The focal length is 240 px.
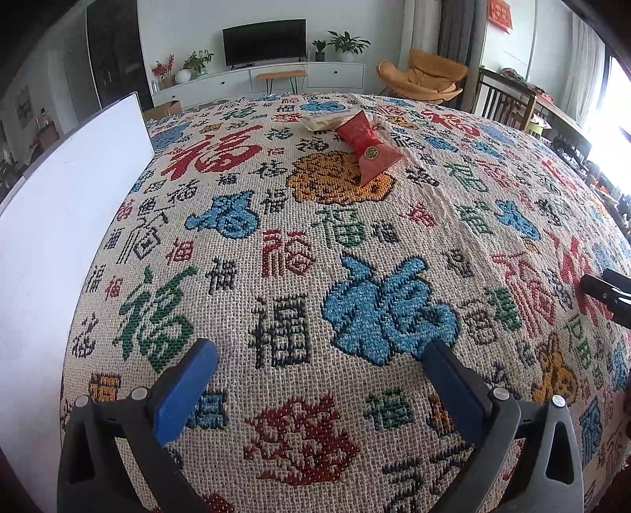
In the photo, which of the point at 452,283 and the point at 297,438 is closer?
the point at 297,438

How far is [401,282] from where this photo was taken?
13.1 centimetres

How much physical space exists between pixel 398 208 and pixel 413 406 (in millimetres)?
132

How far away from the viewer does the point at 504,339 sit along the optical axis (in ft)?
0.35

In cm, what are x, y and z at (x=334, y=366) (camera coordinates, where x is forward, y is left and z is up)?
(10.4, -0.7, -4.3)

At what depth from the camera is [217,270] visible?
0.439ft

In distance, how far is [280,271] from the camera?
13.5cm

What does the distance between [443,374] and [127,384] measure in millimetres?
155

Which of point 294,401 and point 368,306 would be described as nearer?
point 294,401

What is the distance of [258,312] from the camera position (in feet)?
0.40

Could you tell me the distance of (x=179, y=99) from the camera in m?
1.81

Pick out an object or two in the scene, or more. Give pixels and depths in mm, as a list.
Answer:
- red snack packet (368, 147): 178 mm

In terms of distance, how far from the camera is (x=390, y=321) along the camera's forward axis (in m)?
0.12

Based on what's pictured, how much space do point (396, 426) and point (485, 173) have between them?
0.908 feet

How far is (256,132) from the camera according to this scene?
0.25m

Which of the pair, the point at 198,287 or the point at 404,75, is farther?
the point at 404,75

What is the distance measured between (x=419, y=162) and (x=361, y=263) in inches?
5.81

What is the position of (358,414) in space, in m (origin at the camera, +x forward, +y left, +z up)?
(0.091, -0.017, -0.061)
